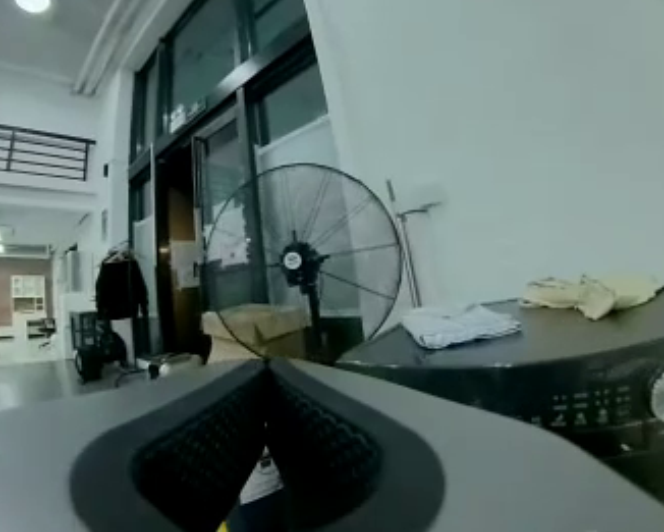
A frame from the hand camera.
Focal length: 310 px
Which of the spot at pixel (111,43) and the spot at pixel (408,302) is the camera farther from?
spot at pixel (111,43)
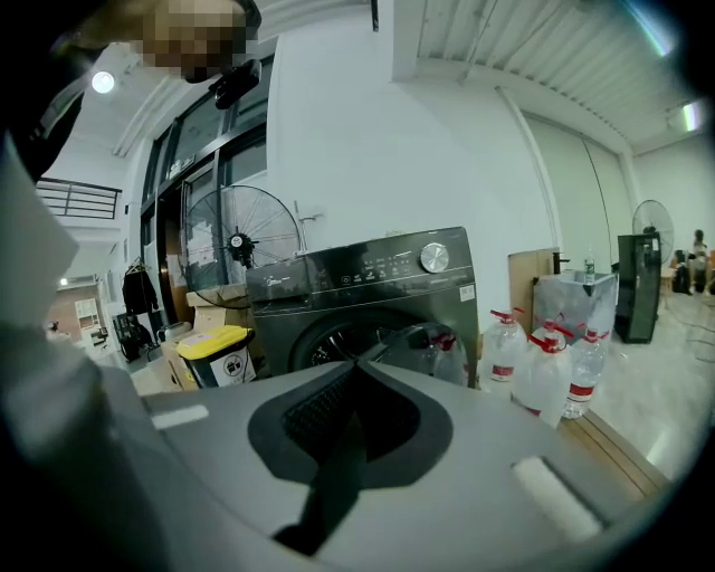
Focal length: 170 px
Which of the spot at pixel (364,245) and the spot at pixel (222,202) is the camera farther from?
spot at pixel (222,202)
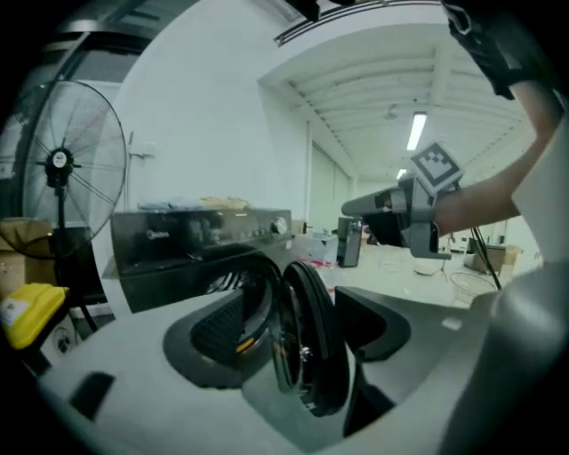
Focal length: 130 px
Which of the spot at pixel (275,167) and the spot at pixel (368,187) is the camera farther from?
spot at pixel (368,187)
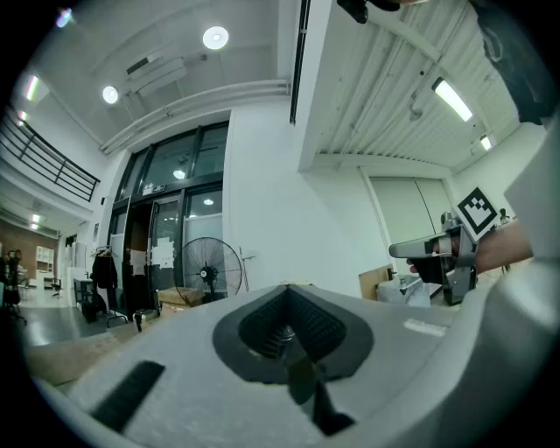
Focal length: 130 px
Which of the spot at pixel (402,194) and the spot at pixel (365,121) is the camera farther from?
spot at pixel (402,194)
